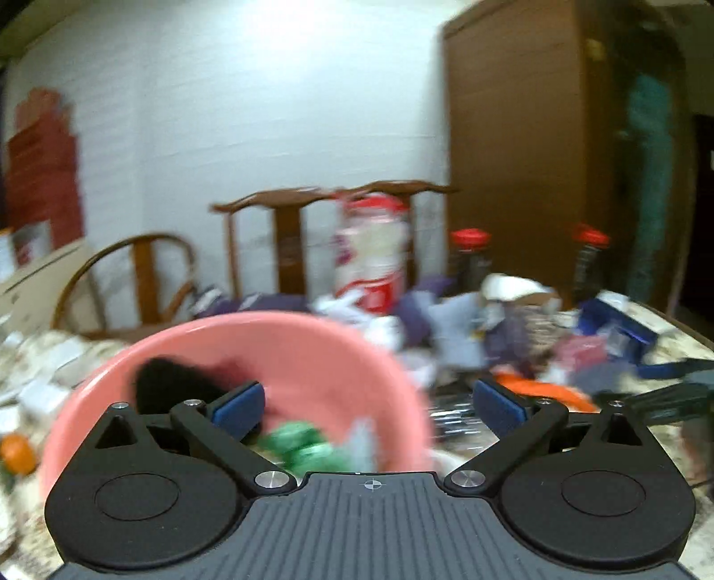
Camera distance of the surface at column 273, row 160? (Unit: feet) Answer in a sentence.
In this image, the depth of the surface at column 273, row 160 is roughly 4.1 feet.
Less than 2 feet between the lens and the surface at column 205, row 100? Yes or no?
No
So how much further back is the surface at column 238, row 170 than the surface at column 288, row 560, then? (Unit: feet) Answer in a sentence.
The range offset of the surface at column 238, row 170 beyond the surface at column 288, row 560 is 3.9 feet.
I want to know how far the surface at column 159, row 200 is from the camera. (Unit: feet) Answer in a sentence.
The distance between the lens and the surface at column 159, row 200 is 3.9 feet.
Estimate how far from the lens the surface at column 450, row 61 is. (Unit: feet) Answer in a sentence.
The estimated depth of the surface at column 450, row 61 from the camera is 4.0 feet.
